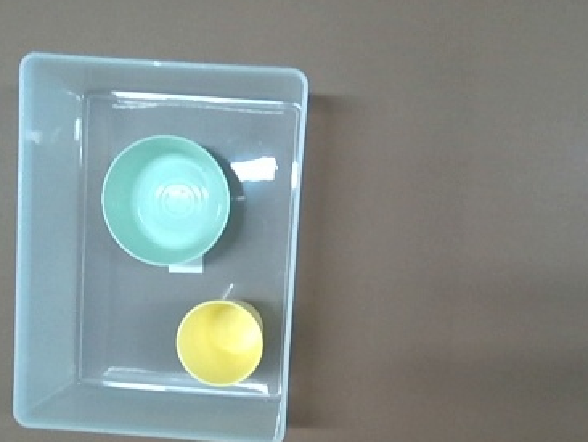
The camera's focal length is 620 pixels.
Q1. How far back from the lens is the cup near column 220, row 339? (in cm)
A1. 58.5

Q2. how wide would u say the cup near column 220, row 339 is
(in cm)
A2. 7.7

